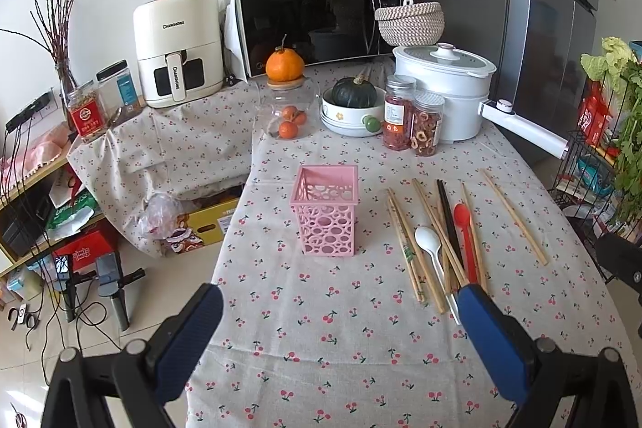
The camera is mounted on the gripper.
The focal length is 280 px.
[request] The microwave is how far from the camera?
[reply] That's 57.1 centimetres.
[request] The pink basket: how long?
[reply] Roughly 11.8 centimetres at its longest.
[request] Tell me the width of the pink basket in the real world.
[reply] Roughly 7.0 centimetres.
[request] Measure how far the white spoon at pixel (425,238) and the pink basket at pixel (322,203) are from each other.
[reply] Estimated: 15.9 centimetres.
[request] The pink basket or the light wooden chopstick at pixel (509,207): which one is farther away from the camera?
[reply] The light wooden chopstick.
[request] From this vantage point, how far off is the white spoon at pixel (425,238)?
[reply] The camera is 37.2 centimetres from the white spoon at pixel (425,238).
